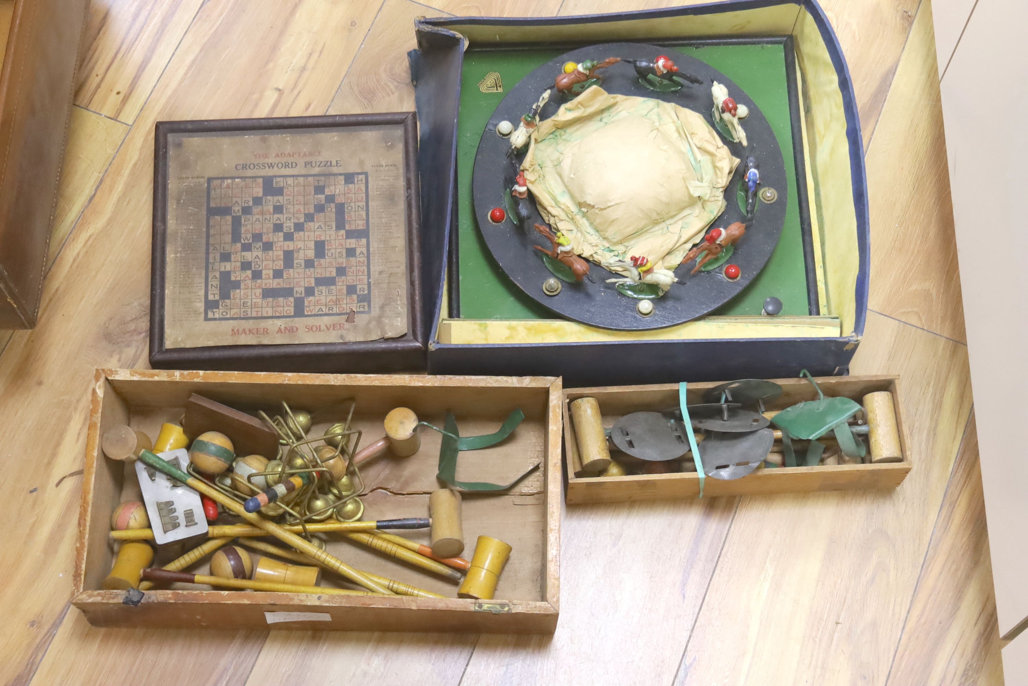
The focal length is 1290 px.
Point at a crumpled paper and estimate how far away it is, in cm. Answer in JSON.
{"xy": [628, 177], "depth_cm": 109.6}
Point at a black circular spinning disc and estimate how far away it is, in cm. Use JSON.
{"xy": [601, 293], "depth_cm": 110.6}
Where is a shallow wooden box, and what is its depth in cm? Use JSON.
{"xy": [372, 402], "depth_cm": 110.9}
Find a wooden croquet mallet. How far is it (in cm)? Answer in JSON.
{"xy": [289, 527], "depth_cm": 106.5}
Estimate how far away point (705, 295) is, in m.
1.104
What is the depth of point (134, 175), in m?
1.224
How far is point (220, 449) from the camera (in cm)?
105.9
